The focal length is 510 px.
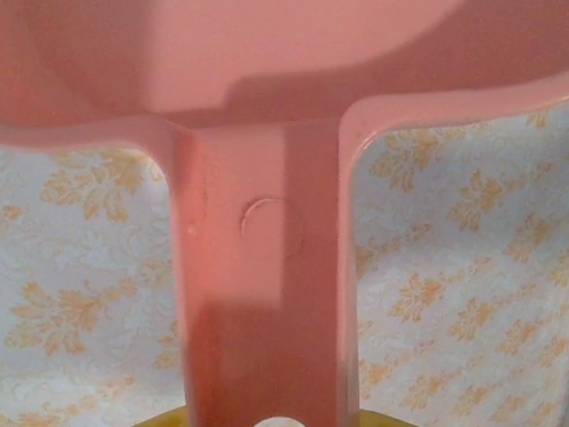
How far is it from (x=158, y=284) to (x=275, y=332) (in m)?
0.24

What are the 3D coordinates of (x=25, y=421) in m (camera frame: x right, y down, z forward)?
(-0.163, 0.131, 0.313)

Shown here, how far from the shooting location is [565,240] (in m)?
0.49

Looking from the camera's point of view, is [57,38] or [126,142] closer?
[126,142]

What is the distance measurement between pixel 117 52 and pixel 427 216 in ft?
1.01

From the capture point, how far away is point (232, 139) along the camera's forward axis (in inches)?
3.17

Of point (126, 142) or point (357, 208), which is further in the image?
point (357, 208)

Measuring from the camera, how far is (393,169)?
345mm

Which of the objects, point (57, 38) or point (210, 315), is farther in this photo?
point (57, 38)

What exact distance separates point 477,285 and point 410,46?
1.280 feet

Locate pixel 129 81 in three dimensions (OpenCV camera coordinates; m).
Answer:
(-0.034, -0.029, 0.114)

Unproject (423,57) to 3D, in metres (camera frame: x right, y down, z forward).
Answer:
(0.030, -0.033, 0.109)

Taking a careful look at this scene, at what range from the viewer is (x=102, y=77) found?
4.48 inches

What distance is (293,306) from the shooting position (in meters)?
0.08

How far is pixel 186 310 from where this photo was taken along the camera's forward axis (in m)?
0.07

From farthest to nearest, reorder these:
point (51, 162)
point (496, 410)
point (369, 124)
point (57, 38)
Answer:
point (496, 410)
point (51, 162)
point (57, 38)
point (369, 124)

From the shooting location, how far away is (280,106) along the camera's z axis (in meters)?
0.11

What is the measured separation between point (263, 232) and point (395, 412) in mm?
482

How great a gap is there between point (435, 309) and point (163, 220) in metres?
0.27

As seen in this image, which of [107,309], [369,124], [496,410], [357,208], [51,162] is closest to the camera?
[369,124]

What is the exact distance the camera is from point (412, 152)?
0.34 metres

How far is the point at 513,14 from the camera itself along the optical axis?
104 millimetres
